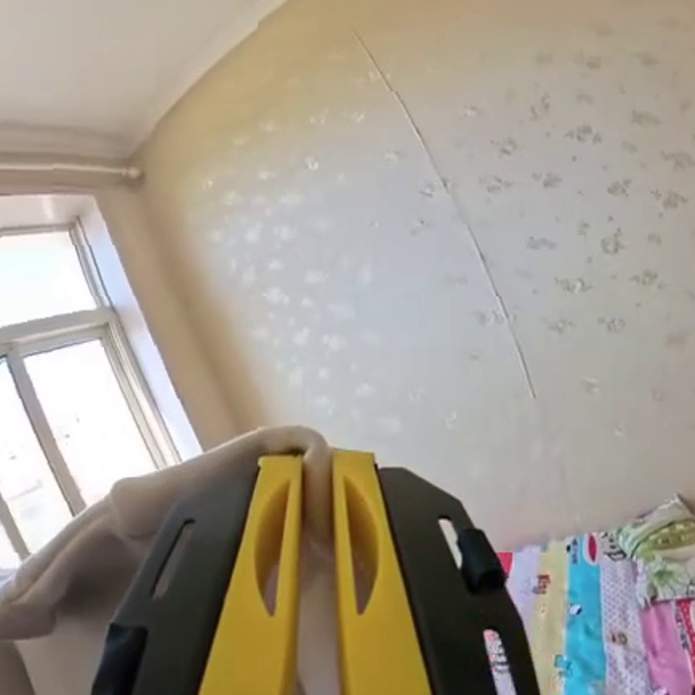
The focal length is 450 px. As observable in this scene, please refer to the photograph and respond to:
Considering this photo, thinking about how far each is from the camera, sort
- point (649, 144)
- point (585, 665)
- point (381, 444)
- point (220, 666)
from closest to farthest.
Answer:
point (220, 666) → point (585, 665) → point (649, 144) → point (381, 444)

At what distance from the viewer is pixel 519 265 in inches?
46.20

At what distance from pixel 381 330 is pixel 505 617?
1.291 metres

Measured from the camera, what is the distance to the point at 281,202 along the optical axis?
1418mm

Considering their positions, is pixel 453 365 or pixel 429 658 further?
pixel 453 365

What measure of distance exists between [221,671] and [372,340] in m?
1.319

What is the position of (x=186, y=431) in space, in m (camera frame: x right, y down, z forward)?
(-0.555, 0.275, 1.458)

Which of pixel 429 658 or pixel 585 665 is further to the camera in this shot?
pixel 585 665

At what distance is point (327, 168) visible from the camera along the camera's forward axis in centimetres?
134.2

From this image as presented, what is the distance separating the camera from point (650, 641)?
2.172 ft

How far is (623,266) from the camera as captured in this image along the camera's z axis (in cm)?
106.2

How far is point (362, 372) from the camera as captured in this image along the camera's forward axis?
4.578 ft

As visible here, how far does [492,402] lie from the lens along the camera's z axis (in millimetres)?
1244

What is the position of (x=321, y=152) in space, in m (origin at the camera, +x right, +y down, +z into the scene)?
(-0.070, -0.601, 1.343)

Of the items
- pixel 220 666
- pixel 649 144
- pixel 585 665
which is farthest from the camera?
pixel 649 144

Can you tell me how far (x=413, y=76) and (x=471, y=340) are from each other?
773 mm

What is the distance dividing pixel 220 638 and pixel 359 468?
5.5cm

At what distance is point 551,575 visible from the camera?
1.026 metres

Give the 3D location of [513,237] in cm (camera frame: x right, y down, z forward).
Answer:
(43.9, -30.5, 116.9)

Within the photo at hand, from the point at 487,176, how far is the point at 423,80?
33.3 centimetres

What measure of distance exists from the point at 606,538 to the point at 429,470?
56.9cm

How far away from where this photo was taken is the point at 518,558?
46.21 inches
